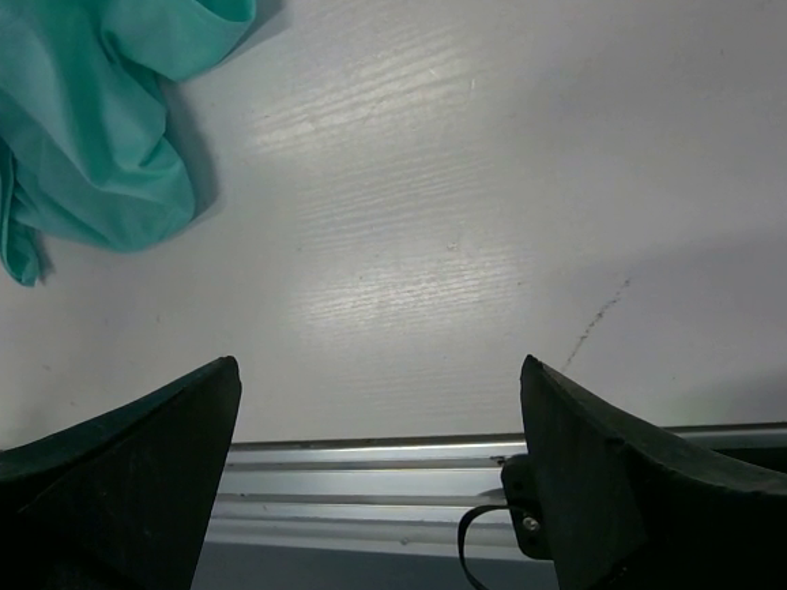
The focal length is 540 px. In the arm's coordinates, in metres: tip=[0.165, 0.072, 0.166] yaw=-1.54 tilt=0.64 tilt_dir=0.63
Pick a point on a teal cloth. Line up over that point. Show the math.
Teal cloth: at (60, 61)
Going straight down, the gripper lands at: (507, 242)
Error right in the image ~ -0.228 m
Error up in the image ~ 0.093 m
Image right, in the arm's axes = (cos(yaw), sin(yaw)) = (cos(-1.54), sin(-1.54)) = (0.031, -1.000)
Image up, in the arm's axes = (-sin(yaw), cos(yaw)) = (1.000, 0.031)
Move = error right * image right + error up * image up = -0.228 * (0.031, -1.000) + 0.093 * (1.000, 0.031) = (0.086, 0.231) m
New position = tip + move = (0.165, 0.072) + (0.086, 0.231) = (0.251, 0.303) m
Distance to move = sqrt(0.086**2 + 0.231**2) = 0.246 m
Lined up before moving (within 0.02 m)? 0.246 >= 0.02, so no
